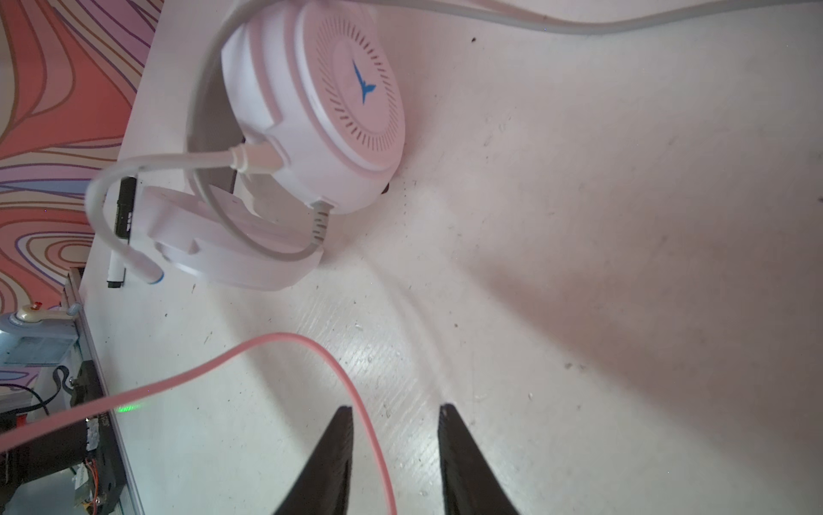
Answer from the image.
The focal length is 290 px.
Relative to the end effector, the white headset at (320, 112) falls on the left.
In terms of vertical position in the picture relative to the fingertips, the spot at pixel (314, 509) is further down.
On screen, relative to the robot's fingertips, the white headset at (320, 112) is higher.
